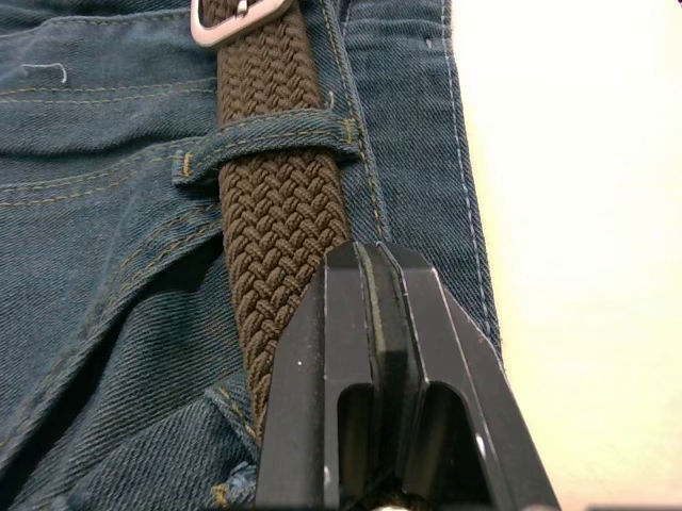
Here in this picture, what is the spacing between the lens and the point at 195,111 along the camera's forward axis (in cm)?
12.9

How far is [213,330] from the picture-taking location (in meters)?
0.10

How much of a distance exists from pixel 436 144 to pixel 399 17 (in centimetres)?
5.1

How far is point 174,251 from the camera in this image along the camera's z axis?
10.2 centimetres

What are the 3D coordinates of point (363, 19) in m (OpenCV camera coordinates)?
(0.007, -0.077, 0.137)

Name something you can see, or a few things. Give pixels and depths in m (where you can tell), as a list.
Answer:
- buckle (233, 14)
- braided belt (274, 202): 0.098 m

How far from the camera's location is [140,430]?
8.5cm

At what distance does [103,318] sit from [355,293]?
6.5cm

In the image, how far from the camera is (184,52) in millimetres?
139

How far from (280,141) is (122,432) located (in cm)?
7.4

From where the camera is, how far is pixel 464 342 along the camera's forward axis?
61 millimetres

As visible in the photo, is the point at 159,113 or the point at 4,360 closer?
the point at 4,360

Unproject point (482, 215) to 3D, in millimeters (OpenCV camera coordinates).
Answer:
(40, -11, 118)

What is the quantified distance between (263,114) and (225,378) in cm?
6.7

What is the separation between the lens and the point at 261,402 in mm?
76

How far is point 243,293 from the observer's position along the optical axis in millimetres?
90

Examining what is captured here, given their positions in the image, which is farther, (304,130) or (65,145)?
(65,145)
